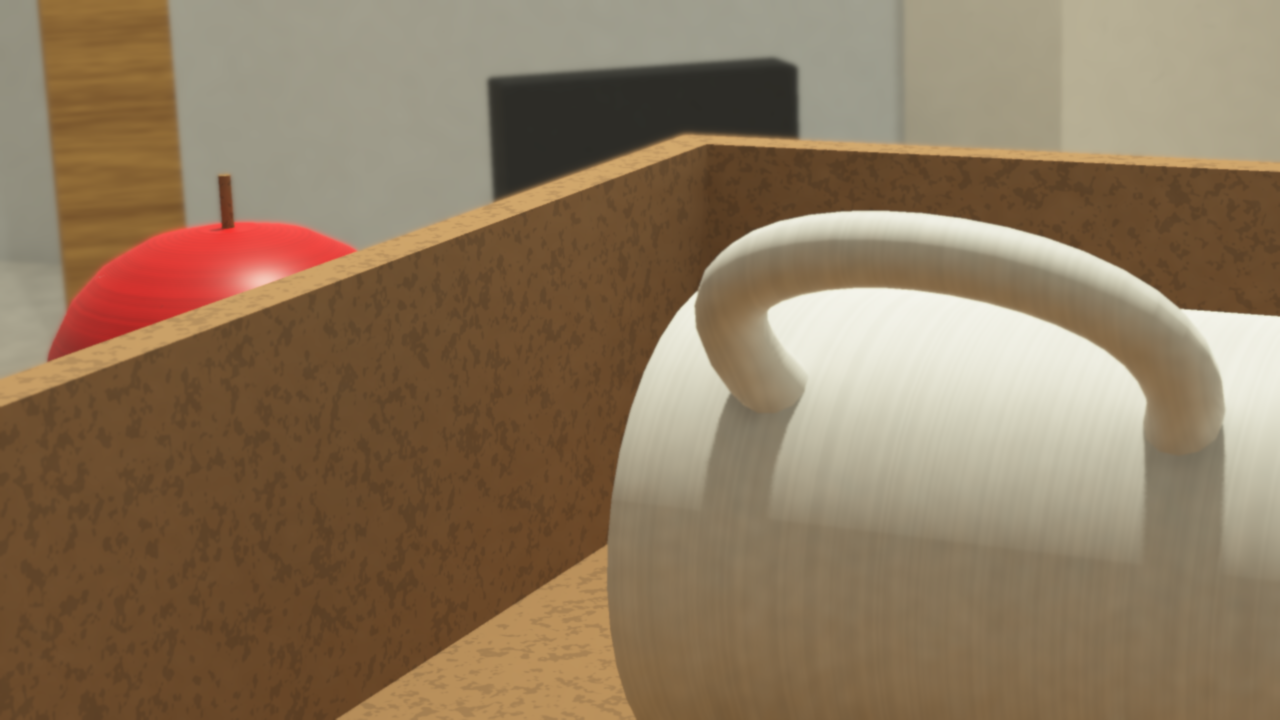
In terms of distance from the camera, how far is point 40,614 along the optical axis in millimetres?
336

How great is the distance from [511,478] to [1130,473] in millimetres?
158

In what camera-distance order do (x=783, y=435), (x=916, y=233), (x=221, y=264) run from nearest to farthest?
(x=916, y=233)
(x=783, y=435)
(x=221, y=264)

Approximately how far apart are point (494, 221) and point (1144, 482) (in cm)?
15.7

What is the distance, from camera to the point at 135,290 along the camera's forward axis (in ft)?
1.48

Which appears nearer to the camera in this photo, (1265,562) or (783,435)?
(1265,562)

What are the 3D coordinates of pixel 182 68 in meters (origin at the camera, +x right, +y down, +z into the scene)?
(-0.789, -0.503, 4.232)

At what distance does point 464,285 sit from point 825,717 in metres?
0.12

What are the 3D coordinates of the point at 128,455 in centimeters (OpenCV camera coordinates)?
(-7.3, 1.4, 35.0)

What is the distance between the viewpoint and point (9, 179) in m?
4.43

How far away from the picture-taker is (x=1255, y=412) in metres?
0.32

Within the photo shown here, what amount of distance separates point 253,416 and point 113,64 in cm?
323.7

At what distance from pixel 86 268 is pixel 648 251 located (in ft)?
10.43

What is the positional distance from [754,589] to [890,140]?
346.3cm

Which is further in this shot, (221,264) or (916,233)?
(221,264)

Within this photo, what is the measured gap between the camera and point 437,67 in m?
4.04

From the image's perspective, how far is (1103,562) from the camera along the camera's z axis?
316mm

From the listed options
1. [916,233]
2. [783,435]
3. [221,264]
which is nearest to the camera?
[916,233]

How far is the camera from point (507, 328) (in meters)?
0.44

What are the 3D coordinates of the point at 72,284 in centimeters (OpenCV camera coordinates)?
(-82.4, -11.0, 356.5)

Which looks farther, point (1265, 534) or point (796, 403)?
point (796, 403)

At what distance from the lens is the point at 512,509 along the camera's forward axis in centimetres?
45.1

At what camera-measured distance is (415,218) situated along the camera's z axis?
4.12 metres
